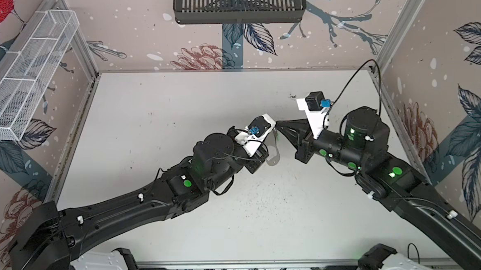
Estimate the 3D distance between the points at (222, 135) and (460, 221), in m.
0.40
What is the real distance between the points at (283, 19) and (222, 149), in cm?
56.8
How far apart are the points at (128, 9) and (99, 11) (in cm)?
10.7
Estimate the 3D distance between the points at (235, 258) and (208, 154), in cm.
42.5
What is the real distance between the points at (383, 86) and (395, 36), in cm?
21.7
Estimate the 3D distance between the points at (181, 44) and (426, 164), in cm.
97.2
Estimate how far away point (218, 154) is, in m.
0.53
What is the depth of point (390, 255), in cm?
64.8
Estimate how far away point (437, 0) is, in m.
1.00
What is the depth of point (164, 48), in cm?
122.5
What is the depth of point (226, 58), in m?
1.26
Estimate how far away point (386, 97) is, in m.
1.21
